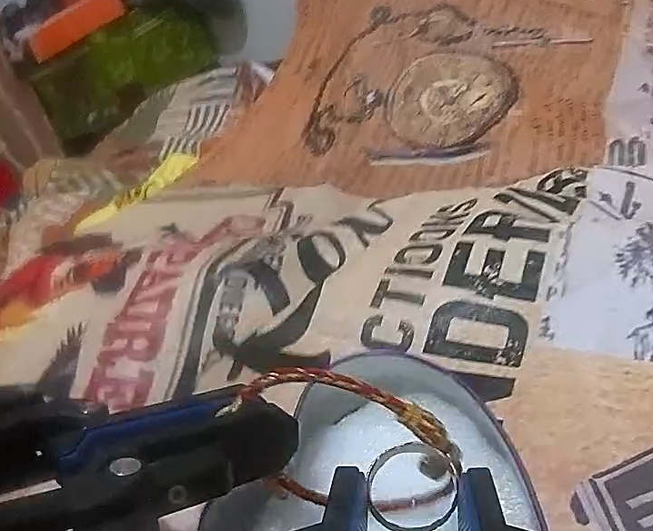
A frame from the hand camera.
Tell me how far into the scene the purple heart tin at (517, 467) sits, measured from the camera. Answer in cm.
14 centimetres.

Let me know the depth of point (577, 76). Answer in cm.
46 centimetres.

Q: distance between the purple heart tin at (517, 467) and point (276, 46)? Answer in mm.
1751 millimetres.

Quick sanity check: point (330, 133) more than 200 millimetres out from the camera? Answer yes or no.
Yes.

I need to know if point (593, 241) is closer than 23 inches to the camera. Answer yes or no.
Yes.

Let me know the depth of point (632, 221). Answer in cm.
24 centimetres.

